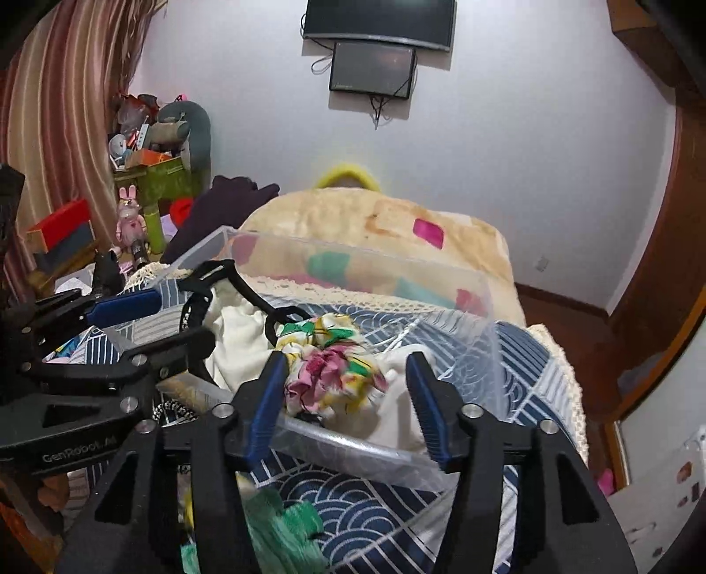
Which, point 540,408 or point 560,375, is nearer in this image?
point 540,408

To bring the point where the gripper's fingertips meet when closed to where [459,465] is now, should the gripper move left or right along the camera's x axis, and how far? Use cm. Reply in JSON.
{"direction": "right", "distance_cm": 3.2}

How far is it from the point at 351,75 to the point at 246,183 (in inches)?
30.80

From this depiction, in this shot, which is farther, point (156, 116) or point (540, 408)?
point (156, 116)

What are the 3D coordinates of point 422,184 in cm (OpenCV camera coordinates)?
(41.1, -58.2, 133.8)

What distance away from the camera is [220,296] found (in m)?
0.20

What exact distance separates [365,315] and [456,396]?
0.600ft

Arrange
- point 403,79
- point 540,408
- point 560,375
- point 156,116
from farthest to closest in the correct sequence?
point 156,116, point 403,79, point 560,375, point 540,408

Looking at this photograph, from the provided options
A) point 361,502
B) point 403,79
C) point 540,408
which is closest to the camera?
point 361,502

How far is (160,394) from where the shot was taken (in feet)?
0.60

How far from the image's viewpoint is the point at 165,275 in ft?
0.62

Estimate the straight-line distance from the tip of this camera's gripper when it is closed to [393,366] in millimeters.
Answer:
34

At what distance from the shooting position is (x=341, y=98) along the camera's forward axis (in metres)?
1.14

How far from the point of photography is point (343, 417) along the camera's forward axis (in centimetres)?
12.9

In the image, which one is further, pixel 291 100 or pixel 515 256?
pixel 515 256

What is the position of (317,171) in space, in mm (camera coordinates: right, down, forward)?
(-159, -681, 1416)

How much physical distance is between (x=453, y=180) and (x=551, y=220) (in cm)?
67.1

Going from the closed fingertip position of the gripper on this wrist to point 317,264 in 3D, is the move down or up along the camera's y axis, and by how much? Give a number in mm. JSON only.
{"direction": "up", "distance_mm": 64}

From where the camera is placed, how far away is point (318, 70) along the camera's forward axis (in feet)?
3.49

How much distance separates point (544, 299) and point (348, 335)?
1939 mm

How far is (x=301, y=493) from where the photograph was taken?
137 millimetres

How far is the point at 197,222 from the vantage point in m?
0.64

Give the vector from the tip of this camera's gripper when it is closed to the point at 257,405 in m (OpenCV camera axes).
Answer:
(-0.030, 0.001, -0.047)

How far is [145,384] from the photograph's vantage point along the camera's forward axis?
80 mm

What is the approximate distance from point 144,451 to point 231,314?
6.11 inches

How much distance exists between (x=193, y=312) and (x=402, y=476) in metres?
0.16

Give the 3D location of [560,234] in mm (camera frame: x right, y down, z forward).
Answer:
(1320, -363, 1263)
